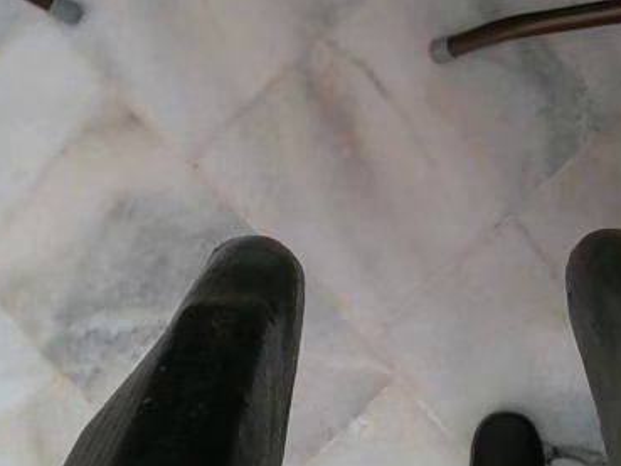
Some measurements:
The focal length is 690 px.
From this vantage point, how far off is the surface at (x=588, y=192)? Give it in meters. Depth: 0.651 meters.
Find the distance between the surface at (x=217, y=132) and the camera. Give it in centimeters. I'd say 74.2 centimeters.
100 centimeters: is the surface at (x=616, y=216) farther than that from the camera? No
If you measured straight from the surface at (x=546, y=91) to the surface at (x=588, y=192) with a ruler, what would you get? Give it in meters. 0.113 meters
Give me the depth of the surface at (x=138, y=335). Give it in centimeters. The surface at (x=138, y=335) sits about 72.7 centimeters away.
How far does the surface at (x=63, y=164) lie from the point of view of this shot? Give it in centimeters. It's about 77.4 centimeters away.
